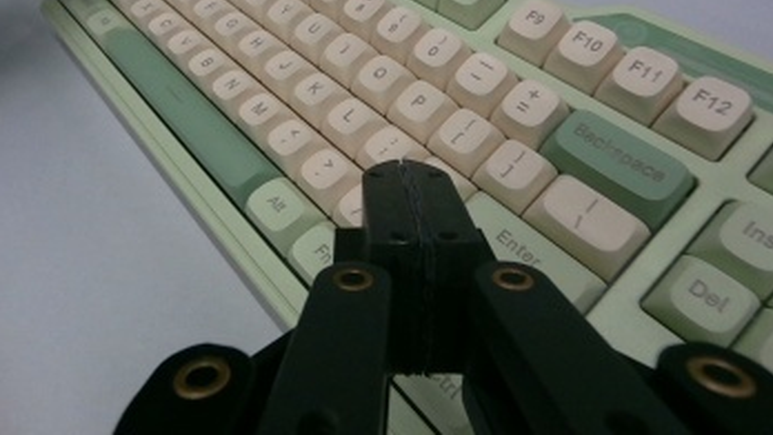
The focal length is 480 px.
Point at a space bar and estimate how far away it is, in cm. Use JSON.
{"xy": [223, 152], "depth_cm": 16.7}
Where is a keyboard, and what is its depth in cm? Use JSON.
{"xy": [303, 49], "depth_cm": 18.7}
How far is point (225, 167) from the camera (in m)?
0.163
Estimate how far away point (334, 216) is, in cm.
14.6
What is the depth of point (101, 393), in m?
0.158
